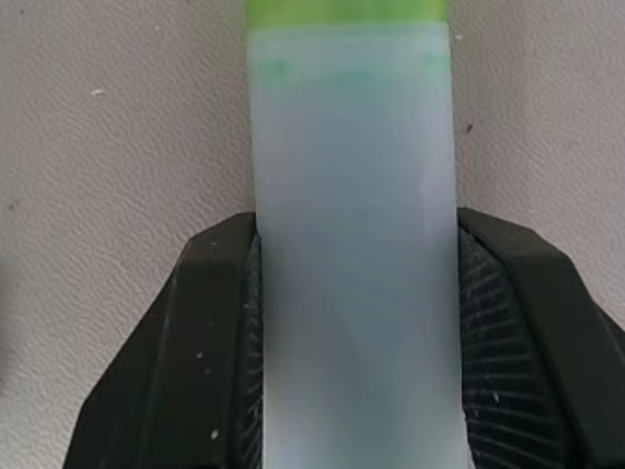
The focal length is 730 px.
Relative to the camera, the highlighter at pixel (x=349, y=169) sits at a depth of 0.083 m.
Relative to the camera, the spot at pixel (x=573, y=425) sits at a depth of 0.062 m.
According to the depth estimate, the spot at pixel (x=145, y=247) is 0.100 m from the camera.
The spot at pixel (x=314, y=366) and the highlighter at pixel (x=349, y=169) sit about 0.023 m from each other.
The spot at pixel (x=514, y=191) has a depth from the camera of 0.102 m.
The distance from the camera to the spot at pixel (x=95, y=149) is 0.098 m.
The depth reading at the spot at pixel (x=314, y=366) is 0.087 m.
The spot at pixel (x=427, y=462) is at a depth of 0.088 m.
